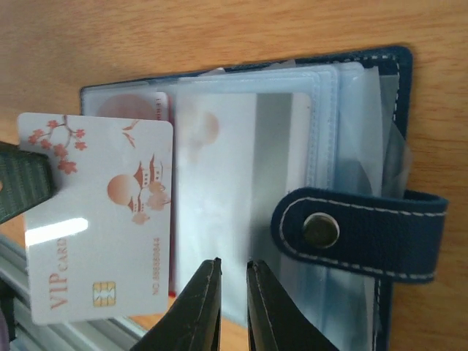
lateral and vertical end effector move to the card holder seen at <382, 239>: 4 centimetres right, 3 centimetres up
